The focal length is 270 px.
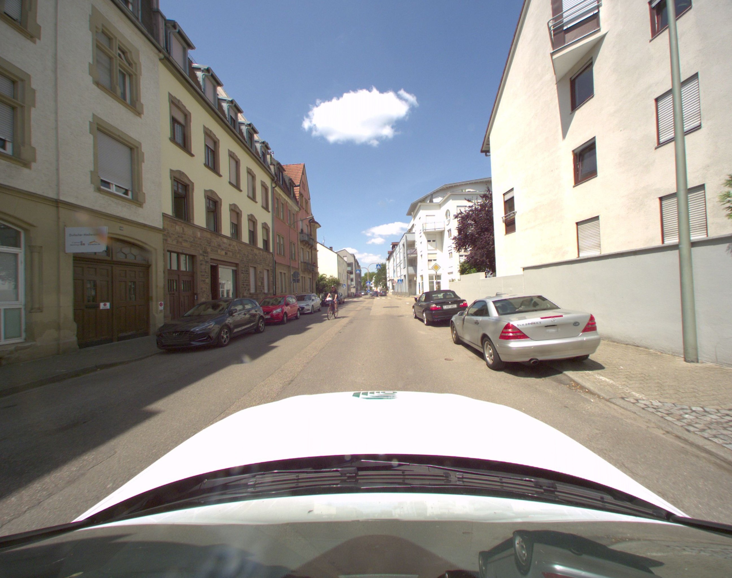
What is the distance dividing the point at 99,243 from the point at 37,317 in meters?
2.29

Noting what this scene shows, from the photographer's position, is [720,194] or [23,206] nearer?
[720,194]

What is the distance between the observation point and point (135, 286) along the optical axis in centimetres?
1071

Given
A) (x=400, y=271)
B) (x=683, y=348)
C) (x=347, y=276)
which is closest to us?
(x=683, y=348)

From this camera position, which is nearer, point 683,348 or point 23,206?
point 683,348

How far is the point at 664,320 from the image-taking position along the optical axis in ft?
16.6

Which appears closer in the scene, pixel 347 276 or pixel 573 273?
pixel 573 273

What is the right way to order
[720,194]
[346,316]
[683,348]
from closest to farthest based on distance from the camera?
1. [720,194]
2. [683,348]
3. [346,316]

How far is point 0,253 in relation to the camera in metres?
6.62

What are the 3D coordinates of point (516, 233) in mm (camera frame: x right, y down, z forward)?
(7291, -2673, 13756)

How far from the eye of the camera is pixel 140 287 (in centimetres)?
1032

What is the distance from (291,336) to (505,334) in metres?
6.97

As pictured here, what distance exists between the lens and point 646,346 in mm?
5415

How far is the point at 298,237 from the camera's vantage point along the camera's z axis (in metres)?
30.7

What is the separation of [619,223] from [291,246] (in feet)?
84.7

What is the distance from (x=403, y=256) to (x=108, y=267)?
143ft

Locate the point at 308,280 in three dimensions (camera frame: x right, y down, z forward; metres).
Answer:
(-7.87, -0.79, 34.22)

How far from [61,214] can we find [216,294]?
7.97 m

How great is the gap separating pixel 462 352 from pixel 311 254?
3209 centimetres

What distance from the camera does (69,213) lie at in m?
7.78

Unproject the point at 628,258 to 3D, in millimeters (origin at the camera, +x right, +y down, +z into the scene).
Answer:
(5353, -586, 5692)

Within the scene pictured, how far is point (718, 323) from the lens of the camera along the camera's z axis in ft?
13.9

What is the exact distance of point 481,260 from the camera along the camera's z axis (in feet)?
57.1
